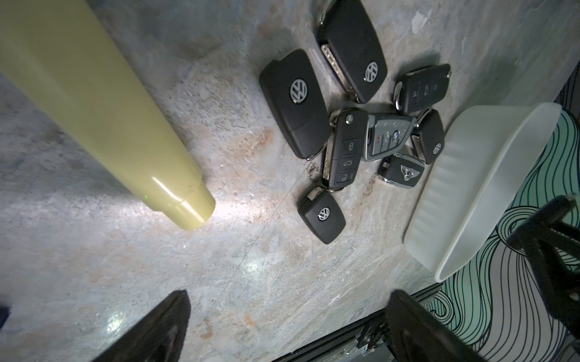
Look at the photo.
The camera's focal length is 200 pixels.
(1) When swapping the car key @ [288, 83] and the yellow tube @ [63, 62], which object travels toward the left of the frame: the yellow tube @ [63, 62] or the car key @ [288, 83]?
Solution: the car key
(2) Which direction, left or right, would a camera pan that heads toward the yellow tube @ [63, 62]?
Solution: left
